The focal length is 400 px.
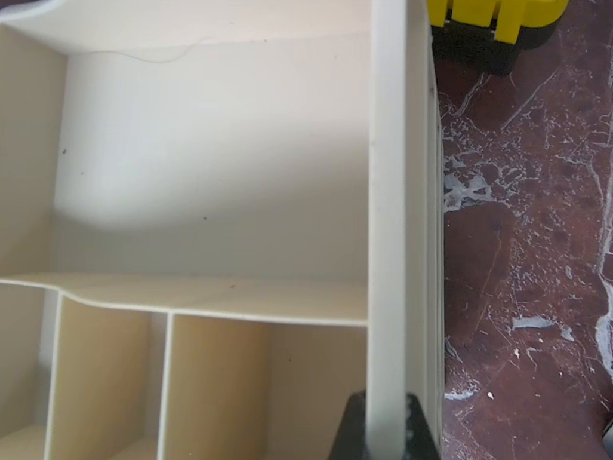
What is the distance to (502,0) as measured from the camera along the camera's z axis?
0.193 metres

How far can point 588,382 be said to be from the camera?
1.007ft

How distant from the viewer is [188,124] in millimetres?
165

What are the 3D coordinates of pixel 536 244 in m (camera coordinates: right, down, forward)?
(0.198, 0.012, 0.320)

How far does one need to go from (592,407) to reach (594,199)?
0.159 meters

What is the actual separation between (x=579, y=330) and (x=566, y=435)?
0.259ft

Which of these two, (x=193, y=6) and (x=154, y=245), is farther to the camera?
(x=154, y=245)

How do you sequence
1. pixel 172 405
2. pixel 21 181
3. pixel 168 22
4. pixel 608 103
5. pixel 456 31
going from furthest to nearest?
pixel 608 103 > pixel 456 31 > pixel 21 181 > pixel 168 22 > pixel 172 405

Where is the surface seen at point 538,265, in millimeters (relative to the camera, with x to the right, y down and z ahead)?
(198, 29, 320)

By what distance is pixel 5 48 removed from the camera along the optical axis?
167 mm

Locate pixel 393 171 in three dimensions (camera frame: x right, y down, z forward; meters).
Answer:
(0.019, -0.012, 0.083)

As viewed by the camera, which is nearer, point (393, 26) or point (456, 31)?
point (393, 26)

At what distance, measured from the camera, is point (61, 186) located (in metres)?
0.187

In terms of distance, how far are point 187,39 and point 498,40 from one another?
0.169m

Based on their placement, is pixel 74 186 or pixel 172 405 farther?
pixel 74 186

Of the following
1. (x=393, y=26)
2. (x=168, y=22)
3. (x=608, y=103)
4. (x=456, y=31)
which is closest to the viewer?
(x=393, y=26)

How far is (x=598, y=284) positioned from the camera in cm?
30.3

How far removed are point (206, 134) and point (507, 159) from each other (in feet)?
0.894

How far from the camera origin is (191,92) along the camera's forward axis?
0.540ft

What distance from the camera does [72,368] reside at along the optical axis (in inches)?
6.24

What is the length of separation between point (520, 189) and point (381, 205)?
297mm

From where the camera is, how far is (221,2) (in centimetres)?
13.5

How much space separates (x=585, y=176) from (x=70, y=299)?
354mm
